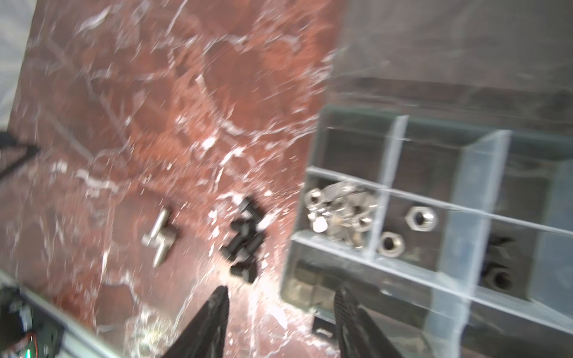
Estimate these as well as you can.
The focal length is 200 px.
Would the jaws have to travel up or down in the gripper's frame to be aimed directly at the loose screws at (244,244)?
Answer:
Move down.
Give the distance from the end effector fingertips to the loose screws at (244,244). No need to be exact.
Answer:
176 mm in a straight line.
